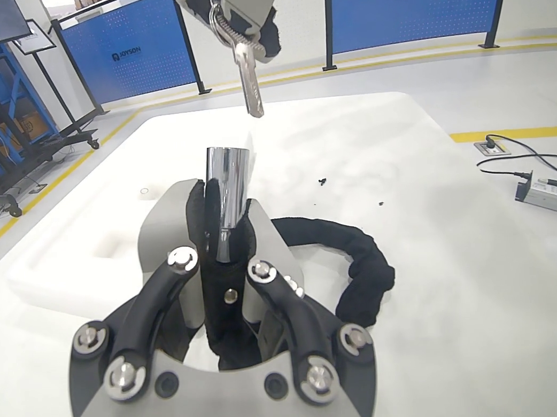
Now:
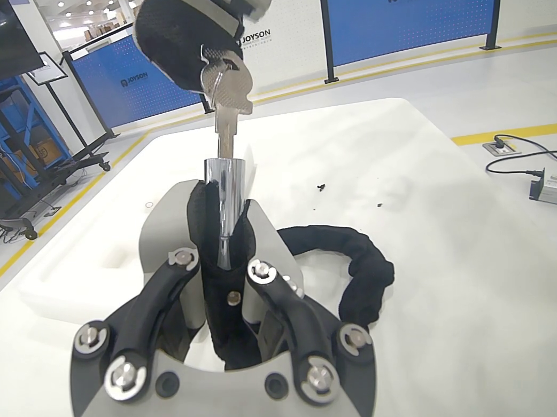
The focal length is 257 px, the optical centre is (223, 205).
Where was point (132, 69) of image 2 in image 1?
[125, 42]
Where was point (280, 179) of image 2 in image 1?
[280, 170]
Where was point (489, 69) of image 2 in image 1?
[486, 68]
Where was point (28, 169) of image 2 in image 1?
[13, 143]
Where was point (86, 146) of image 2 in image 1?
[74, 122]
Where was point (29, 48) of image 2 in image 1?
[16, 14]
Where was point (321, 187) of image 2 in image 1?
[322, 181]
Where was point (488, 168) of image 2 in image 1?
[478, 168]
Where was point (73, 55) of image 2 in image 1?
[62, 24]
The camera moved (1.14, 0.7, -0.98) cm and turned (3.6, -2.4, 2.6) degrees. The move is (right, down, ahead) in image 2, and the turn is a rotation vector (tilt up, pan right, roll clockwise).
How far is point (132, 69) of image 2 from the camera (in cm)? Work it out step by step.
Same point in image 1: (125, 42)
Lens distortion: small
Corrected for the turn = (125, 42) rotated by (-3.6, 2.4, -2.6) degrees = (134, 70)
Disparity in x = 134 − 132 = 2 px, too small to triangulate
Depth ≈ 304.7 cm
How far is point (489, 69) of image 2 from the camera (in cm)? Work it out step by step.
Same point in image 1: (486, 68)
Lens distortion: too large to triangulate
Depth ≈ 182.4 cm
